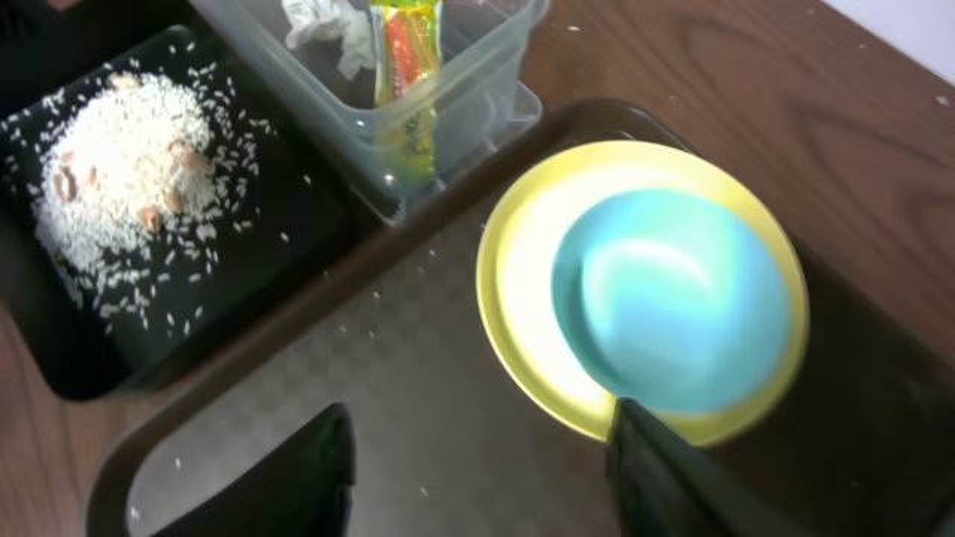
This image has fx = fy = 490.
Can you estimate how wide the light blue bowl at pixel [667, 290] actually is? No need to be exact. Around 12 centimeters, I'd say.
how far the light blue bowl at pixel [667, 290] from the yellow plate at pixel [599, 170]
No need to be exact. Looks like 9 centimeters.
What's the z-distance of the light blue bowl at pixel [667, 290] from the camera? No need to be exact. Roughly 29 centimeters from the viewpoint.
